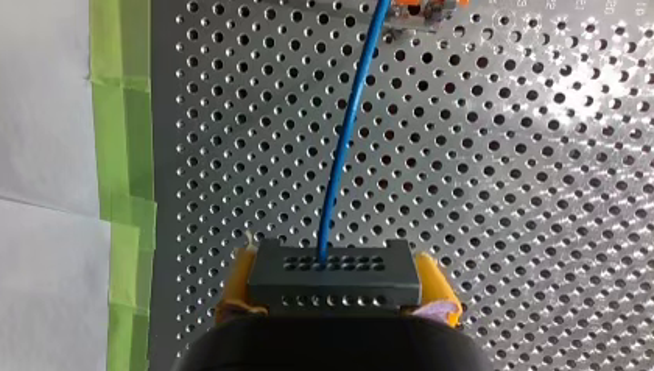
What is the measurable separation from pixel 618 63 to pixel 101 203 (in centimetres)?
42.7

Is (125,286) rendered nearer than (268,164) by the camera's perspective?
No

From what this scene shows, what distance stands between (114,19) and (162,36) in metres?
0.04

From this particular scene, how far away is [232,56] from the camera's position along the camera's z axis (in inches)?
14.51

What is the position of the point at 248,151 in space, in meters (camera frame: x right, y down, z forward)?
(-0.065, -0.028, 0.387)

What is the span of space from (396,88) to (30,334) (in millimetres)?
431

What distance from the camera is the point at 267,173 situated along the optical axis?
39.1cm

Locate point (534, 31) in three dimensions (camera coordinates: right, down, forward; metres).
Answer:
(0.149, -0.110, 0.340)

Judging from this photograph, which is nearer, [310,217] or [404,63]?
[404,63]

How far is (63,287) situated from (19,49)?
0.22 m

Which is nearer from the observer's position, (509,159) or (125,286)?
(509,159)

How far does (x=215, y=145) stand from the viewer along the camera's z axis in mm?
389

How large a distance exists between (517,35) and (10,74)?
40.6 centimetres

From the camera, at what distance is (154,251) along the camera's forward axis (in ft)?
1.38

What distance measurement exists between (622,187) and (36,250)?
1.664 ft

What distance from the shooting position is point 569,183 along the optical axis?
368mm

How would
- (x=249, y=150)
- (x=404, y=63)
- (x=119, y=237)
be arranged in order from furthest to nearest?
(x=119, y=237), (x=249, y=150), (x=404, y=63)

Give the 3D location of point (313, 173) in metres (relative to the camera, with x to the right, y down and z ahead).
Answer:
(-0.011, -0.010, 0.403)

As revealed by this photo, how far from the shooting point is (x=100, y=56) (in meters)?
0.38

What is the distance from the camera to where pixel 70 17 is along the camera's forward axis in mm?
375

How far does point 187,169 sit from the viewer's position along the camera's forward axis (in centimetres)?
39.7

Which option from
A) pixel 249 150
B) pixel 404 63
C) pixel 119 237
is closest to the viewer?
pixel 404 63

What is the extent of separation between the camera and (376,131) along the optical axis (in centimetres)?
37.1
